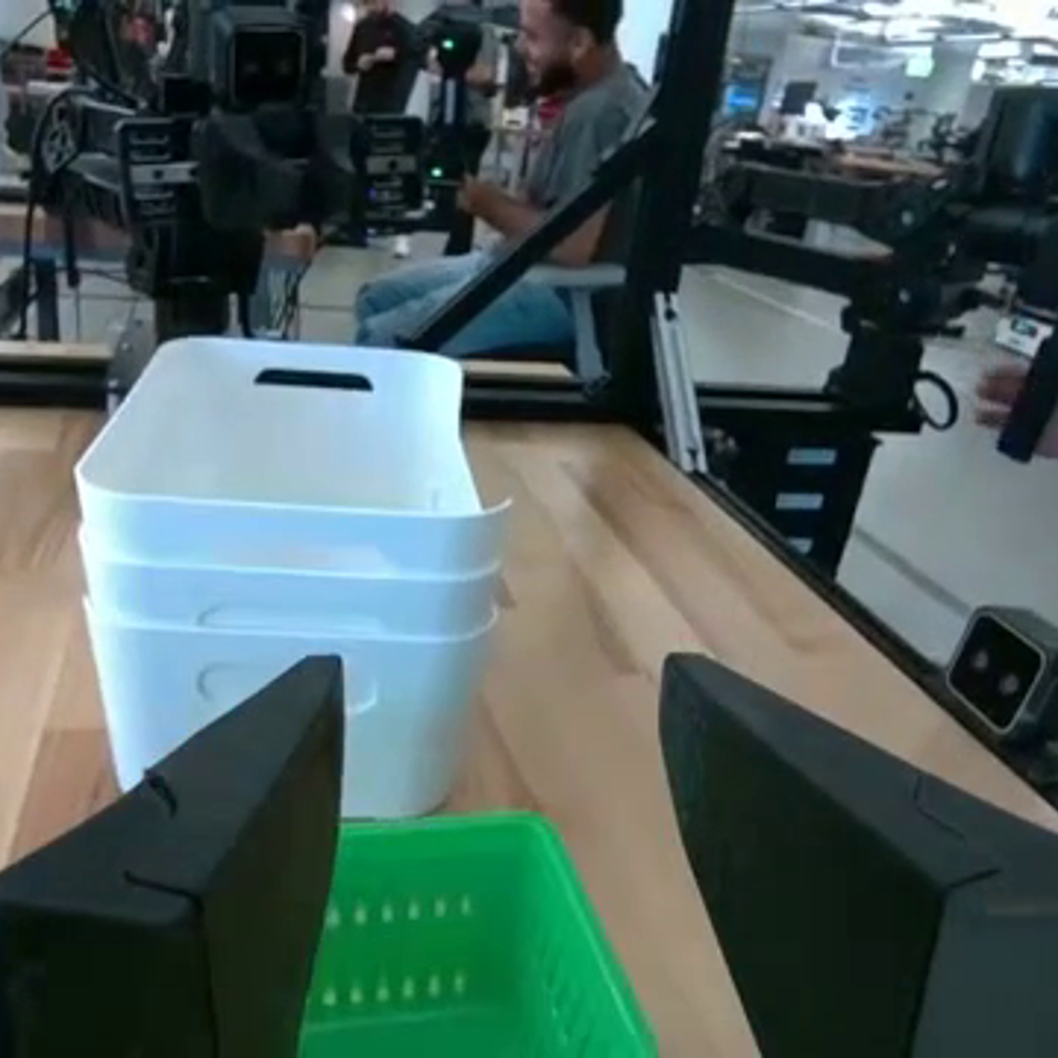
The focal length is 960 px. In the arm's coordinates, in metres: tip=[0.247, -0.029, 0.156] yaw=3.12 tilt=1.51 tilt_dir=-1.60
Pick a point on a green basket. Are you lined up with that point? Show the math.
Green basket: at (454, 941)
Spot straight below the gripper: below the picture
Gap right in the picture ≈ 0.010 m
Gap up in the picture ≈ 0.096 m
Picture right, in the arm's axes = (cos(yaw), sin(yaw)) = (cos(3.12), sin(3.12)) = (-1.000, 0.022)
Picture up, in the arm's axes = (-sin(yaw), cos(yaw)) = (-0.022, -1.000)
Move = gap right * picture right + gap up * picture up = 0.010 * (-1.000, 0.022) + 0.096 * (-0.022, -1.000) = (-0.012, -0.096) m
Goal = tip + move = (0.247, -0.029) + (-0.012, -0.096) = (0.235, -0.125) m
Length of the move = sqrt((-0.012)^2 + (-0.096)^2) = 0.097 m
Lined up (within 0.02 m)? 0.097 >= 0.02, so no
